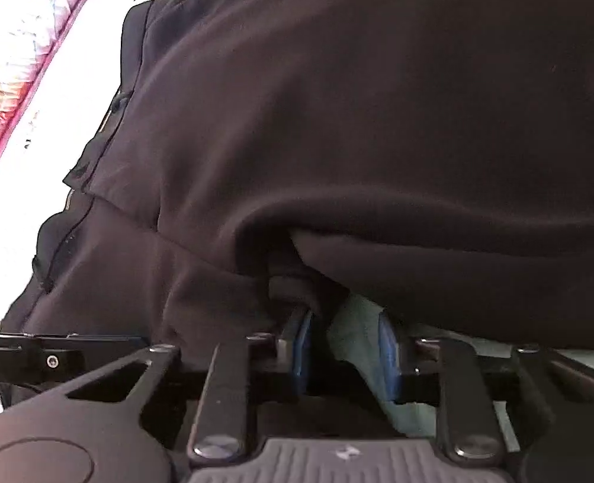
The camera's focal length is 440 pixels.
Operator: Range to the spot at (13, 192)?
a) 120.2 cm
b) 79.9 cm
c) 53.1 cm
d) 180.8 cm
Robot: c
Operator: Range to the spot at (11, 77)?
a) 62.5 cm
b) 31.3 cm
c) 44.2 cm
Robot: a
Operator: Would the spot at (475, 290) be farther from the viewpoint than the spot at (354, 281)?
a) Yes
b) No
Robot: b
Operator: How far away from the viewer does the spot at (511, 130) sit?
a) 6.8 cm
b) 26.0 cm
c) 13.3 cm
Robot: c
